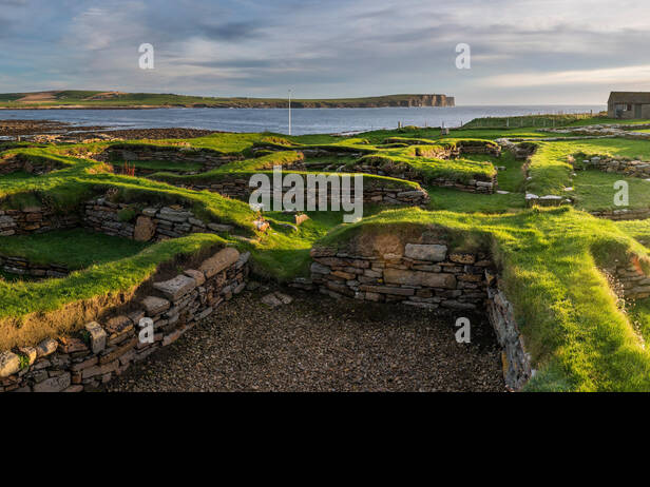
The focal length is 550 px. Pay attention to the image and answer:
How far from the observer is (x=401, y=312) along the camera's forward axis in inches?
416

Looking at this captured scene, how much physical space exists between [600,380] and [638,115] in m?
82.2

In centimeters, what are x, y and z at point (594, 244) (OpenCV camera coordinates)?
(502, 1, 1048)

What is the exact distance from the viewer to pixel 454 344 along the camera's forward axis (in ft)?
31.2

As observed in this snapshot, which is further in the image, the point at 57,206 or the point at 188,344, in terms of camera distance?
the point at 57,206

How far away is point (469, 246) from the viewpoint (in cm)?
1058

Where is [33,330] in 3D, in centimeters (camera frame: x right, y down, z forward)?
(-417, 124, 771)

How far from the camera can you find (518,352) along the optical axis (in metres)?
7.90

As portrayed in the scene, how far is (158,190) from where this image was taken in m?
15.1

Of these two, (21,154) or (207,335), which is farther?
(21,154)

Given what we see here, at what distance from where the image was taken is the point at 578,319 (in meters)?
7.62

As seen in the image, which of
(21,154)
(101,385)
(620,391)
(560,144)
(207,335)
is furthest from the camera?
(560,144)

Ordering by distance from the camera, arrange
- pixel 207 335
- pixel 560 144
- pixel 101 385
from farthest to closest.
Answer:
pixel 560 144 → pixel 207 335 → pixel 101 385

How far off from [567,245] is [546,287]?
2296 mm

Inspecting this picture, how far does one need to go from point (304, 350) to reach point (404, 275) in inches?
104

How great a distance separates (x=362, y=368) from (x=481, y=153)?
32.1 m

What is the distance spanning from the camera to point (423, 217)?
1173 cm

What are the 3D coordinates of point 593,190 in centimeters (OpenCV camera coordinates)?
(1045, -208, 2189)

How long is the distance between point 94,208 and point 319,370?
9768 millimetres

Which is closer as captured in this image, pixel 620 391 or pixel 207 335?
pixel 620 391

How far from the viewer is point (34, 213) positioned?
14.7m

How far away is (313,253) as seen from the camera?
37.0 ft

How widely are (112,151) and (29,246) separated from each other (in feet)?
71.2
